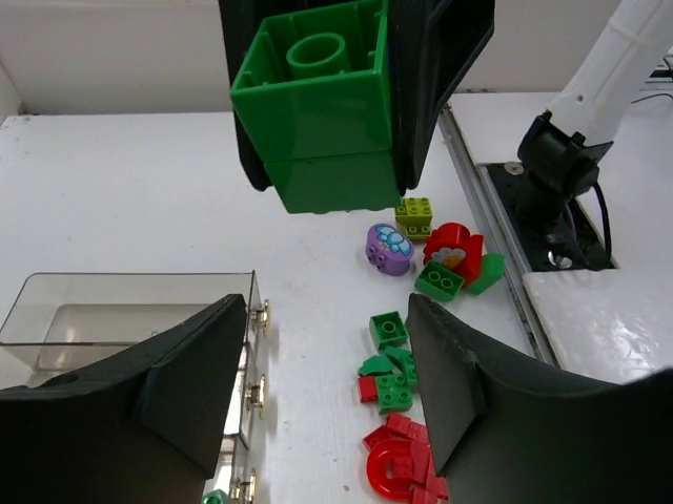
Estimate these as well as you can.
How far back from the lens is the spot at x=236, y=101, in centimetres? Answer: about 8.7 cm
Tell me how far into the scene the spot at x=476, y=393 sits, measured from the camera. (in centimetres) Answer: about 7.2 cm
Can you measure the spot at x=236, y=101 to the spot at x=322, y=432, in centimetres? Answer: about 35.9 cm
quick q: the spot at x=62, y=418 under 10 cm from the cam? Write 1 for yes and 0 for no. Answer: 1
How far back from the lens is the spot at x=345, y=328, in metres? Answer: about 0.454 m
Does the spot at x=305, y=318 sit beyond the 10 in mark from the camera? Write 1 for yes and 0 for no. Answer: 1
